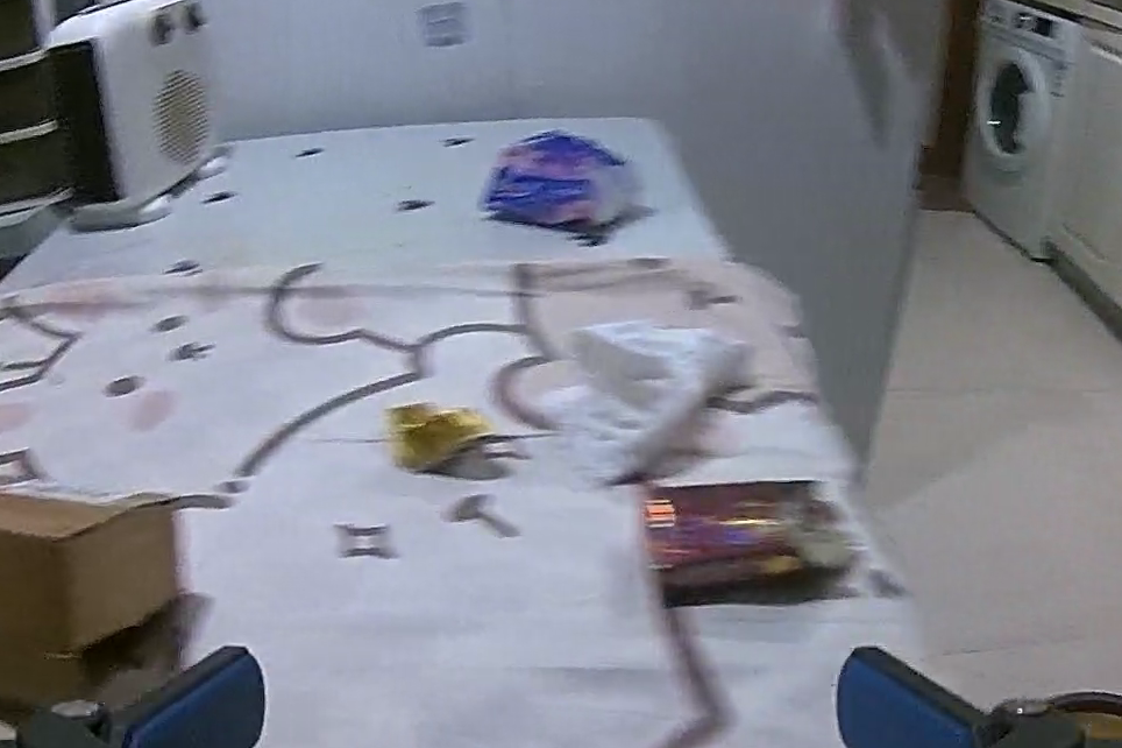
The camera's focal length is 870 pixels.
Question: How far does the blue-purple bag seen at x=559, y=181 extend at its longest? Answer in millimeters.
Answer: 136

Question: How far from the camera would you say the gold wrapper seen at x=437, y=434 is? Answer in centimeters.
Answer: 46.9

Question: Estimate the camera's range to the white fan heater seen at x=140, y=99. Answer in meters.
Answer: 0.790

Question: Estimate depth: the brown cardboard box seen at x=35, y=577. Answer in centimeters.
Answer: 30.2

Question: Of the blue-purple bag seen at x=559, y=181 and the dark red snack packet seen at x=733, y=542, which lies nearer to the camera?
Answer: dark red snack packet

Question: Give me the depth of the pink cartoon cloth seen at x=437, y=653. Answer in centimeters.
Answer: 37.0

